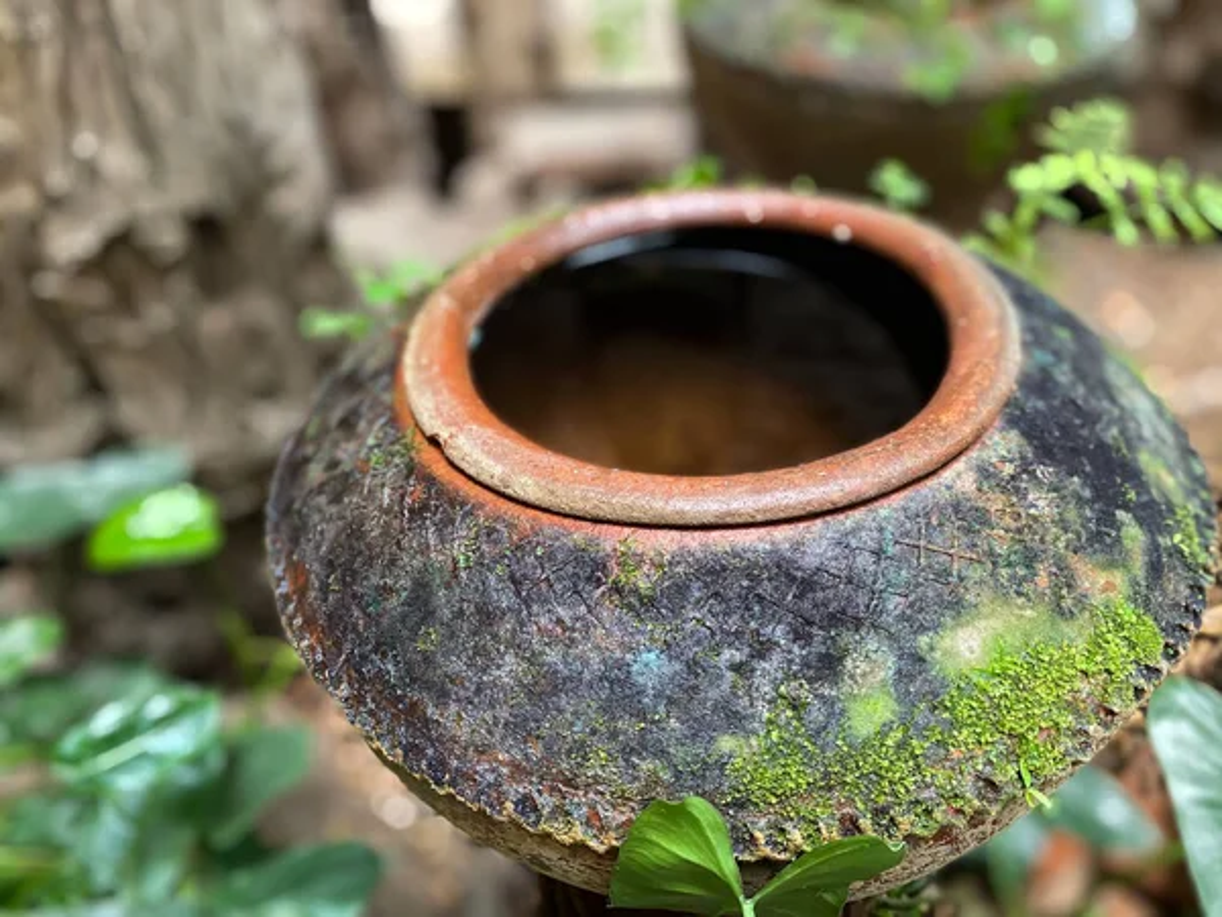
the pot opening at column 711, row 353 / the terracotta rim at column 709, row 496 distance (centimetres) ... 24.8
the pot opening distance from viewpoint (centimetres) ... 81.6
camera range to point column 956, row 451 (centimetres) ... 59.7
true distance point column 569, row 754 to the large clay pot at column 734, row 534 (centimetres) ... 9.0
more distant: point column 347, row 587 or point column 216, row 27 ... point column 216, row 27
the terracotta rim at column 709, row 496 depth (centimetres) ... 57.6
estimated depth of the large clay pot at column 734, row 534 (centimetres) ... 57.7
